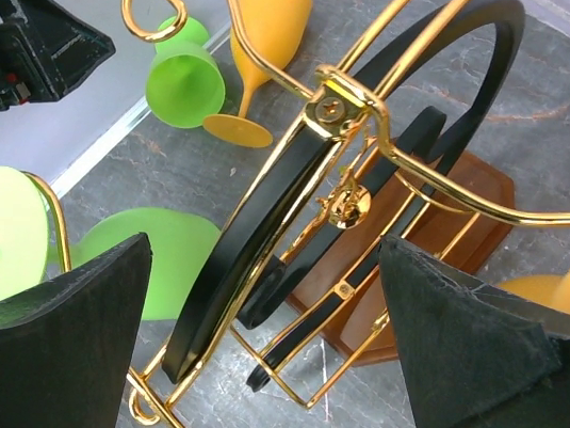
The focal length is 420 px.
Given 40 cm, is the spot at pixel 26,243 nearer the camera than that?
yes
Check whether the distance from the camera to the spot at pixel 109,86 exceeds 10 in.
yes
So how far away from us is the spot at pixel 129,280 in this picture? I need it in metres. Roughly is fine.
0.13 m
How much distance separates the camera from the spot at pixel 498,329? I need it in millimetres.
76 mm
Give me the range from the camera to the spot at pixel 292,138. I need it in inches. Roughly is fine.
5 in
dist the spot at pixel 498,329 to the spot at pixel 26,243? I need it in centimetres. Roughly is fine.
17 cm
